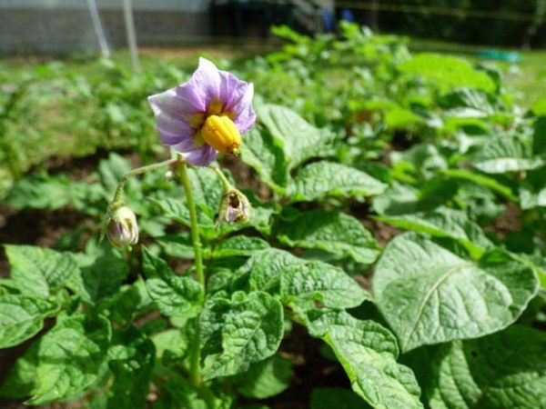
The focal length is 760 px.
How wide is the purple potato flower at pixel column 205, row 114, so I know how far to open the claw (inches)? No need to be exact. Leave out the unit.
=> 1
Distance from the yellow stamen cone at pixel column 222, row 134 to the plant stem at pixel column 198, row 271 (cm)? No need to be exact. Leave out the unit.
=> 5
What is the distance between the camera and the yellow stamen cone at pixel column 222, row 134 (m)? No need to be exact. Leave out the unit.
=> 0.20
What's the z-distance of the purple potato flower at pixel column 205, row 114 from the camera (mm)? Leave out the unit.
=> 200
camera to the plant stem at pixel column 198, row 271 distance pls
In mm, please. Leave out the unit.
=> 227
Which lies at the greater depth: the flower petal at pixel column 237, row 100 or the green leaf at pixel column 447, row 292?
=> green leaf
